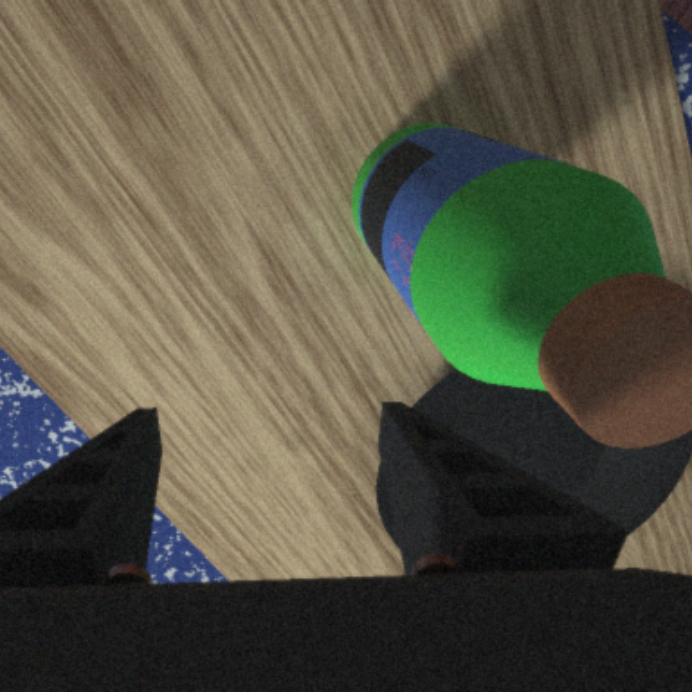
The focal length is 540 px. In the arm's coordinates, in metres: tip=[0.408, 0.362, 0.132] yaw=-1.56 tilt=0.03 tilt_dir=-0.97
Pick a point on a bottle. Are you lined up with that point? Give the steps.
Bottle: at (543, 282)
Spot straight below the gripper: (253, 242)
Error right in the image ≈ 0.055 m
Error up in the image ≈ 0.027 m (as if seen from straight overhead; perspective puts the point's pixel below the landing spot)
Image right, in the arm's axes = (cos(yaw), sin(yaw)) = (cos(-1.56), sin(-1.56)) = (0.011, -1.000)
Image up, in the arm's axes = (-sin(yaw), cos(yaw)) = (1.000, 0.011)
Move = error right × image right + error up × image up = 0.055 × (0.011, -1.000) + 0.027 × (1.000, 0.011) = (0.028, -0.055) m
New position = tip + move = (0.408, 0.362) + (0.028, -0.055) = (0.436, 0.307) m
Length of the move = √(0.028² + (-0.055)²) = 0.062 m
Lined up (within 0.02 m)? 0.062 ≥ 0.02, so no
